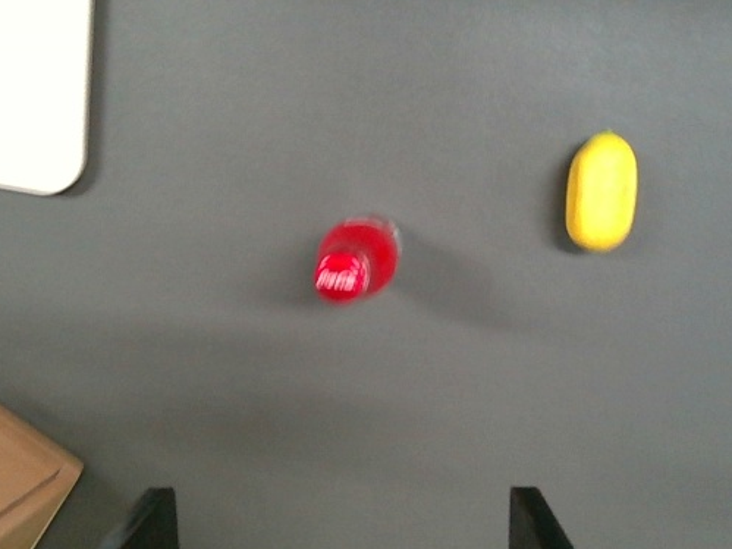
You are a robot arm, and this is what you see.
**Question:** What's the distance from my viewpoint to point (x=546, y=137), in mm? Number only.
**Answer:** 447

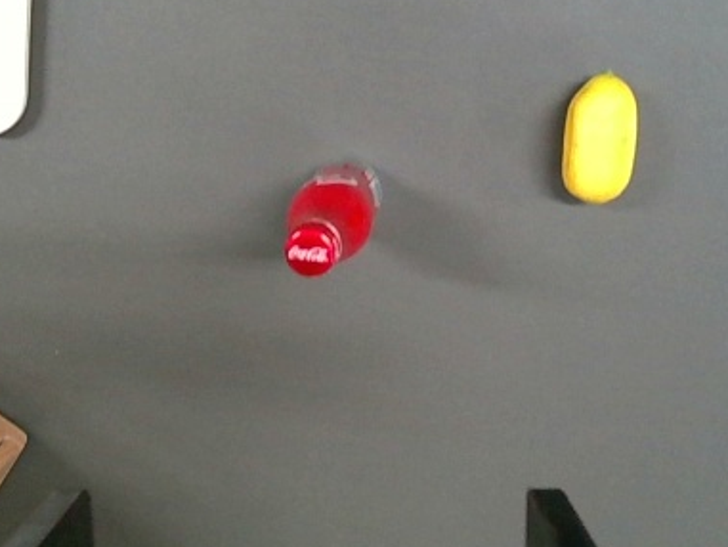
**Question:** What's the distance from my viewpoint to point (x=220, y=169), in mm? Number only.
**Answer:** 552

